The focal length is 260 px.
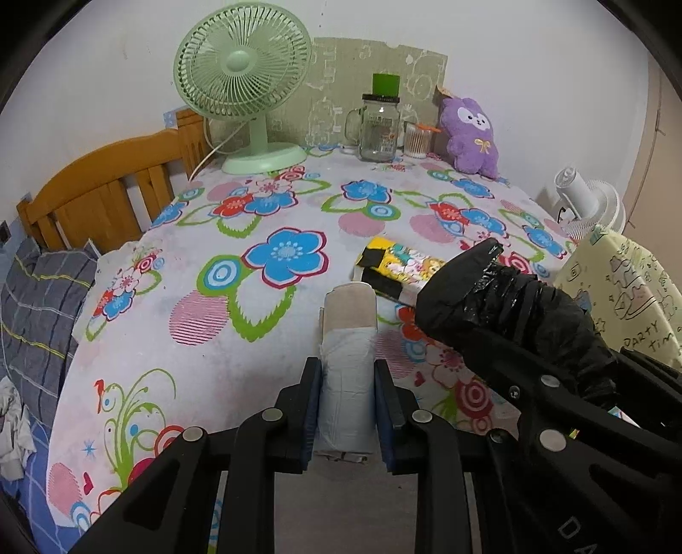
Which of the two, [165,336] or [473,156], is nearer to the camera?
[165,336]

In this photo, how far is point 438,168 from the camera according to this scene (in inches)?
18.66

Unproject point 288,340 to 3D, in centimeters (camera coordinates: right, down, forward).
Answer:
(-3.9, 3.0, 18.1)

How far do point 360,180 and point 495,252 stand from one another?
1.078ft

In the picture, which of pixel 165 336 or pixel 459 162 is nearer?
pixel 165 336

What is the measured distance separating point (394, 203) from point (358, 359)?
0.275m

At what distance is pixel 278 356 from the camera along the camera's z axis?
0.559 ft

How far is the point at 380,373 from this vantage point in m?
0.106

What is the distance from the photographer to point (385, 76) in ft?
1.133

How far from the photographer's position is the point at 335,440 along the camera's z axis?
8.9 cm

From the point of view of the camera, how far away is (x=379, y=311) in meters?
0.201

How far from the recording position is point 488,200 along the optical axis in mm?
380

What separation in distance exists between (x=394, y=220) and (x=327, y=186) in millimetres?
131

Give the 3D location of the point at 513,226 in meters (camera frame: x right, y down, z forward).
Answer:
(0.255, -0.107, 0.323)

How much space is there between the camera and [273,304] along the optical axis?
20.2 centimetres

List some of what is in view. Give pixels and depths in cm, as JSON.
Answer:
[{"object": "white bag roll", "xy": [349, 371], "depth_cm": 10.9}, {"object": "flowered tablecloth", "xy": [238, 341], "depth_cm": 17.7}]

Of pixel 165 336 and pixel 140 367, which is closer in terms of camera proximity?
pixel 140 367

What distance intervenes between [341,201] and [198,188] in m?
0.260
